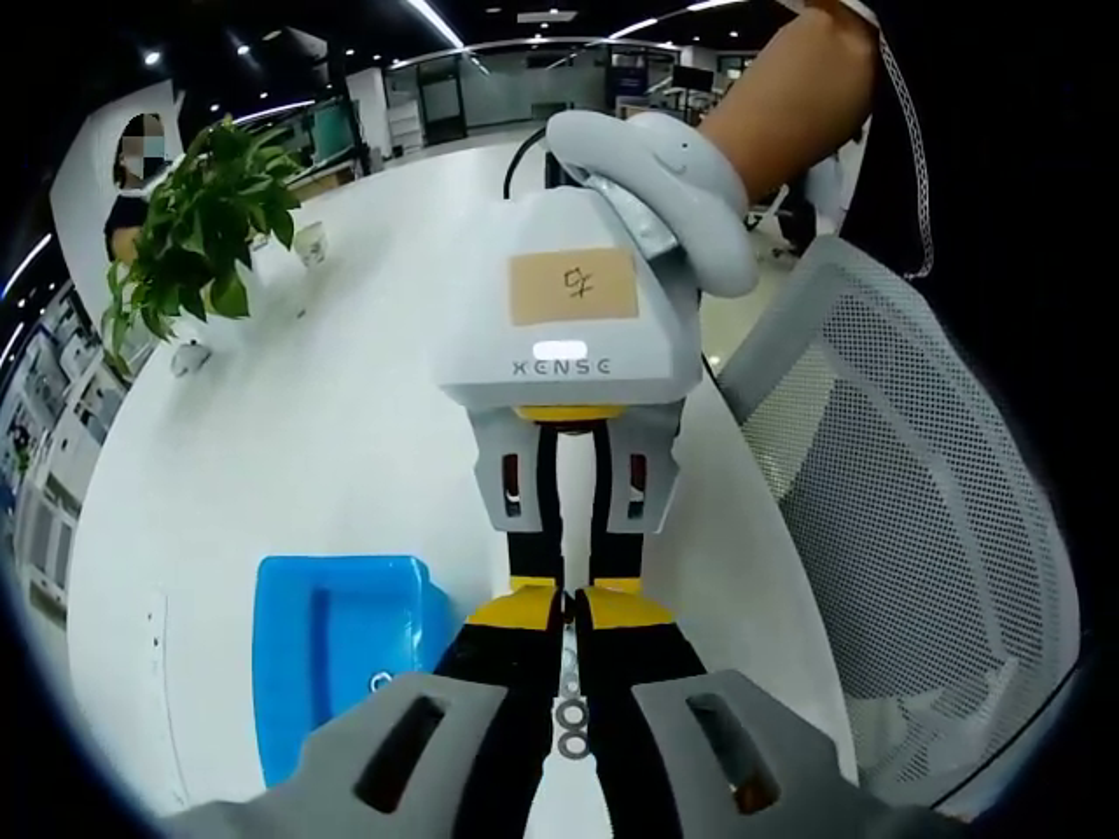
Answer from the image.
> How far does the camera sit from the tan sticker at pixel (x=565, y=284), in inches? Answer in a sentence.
Seen from the camera, the tan sticker at pixel (x=565, y=284) lies at a depth of 2.7 inches.
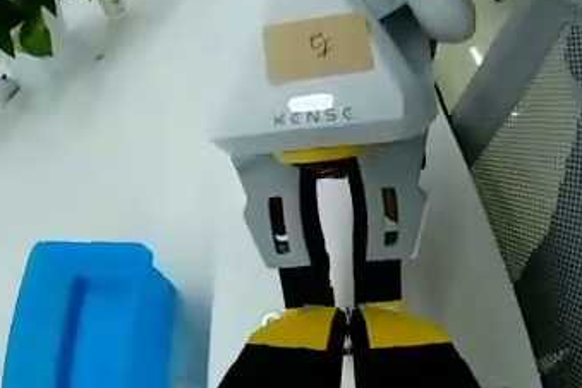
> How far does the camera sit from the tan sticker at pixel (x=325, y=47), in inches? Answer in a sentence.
Seen from the camera, the tan sticker at pixel (x=325, y=47) lies at a depth of 3.2 inches.
